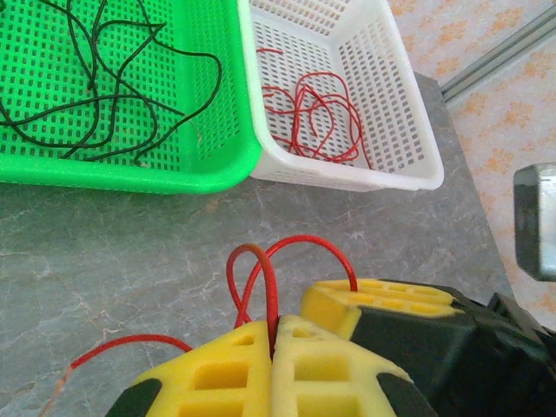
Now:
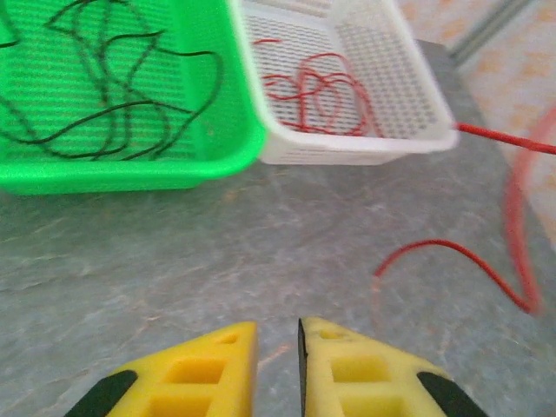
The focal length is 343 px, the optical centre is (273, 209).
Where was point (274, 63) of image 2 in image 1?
[273, 75]
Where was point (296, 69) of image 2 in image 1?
[294, 84]
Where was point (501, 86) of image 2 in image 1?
[484, 129]
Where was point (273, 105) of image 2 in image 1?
[267, 118]
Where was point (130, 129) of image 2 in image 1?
[115, 123]
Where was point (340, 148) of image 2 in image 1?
[332, 176]
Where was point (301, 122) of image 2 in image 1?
[293, 139]
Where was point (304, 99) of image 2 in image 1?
[299, 116]
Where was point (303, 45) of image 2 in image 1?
[304, 60]
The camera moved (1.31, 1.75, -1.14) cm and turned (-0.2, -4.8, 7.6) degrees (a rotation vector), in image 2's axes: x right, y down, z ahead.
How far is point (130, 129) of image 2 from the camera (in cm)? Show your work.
Same point in image 1: (115, 123)
Lens distortion: small
Corrected for the turn = (115, 123) rotated by (0.2, 4.8, -7.6) degrees = (139, 144)
Parallax in y = 144 - 129 = 15 px
Pixels from centre = 144 - 209 = -65 px
Depth = (focal length * move down - pixels from centre * move ahead) / parallax = (343 * 1.75 - (-65) * (-1.14)) / 15 = (600.25 - 74.1) / 15 = 526.15 / 15 = 35.1 cm
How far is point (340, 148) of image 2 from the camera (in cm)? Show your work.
Same point in image 1: (332, 176)
Lens distortion: small
Corrected for the turn = (332, 176) rotated by (0.2, 4.8, -7.6) degrees = (357, 165)
Parallax in x = 357 - 340 = 17 px
Pixels from centre = 357 - 273 = 84 px
Depth = (focal length * move right - pixels from centre * move ahead) / parallax = (343 * 1.31 - 84 * (-1.14)) / 17 = (449.33 - (-95.76)) / 17 = 545.09 / 17 = 32.1 cm
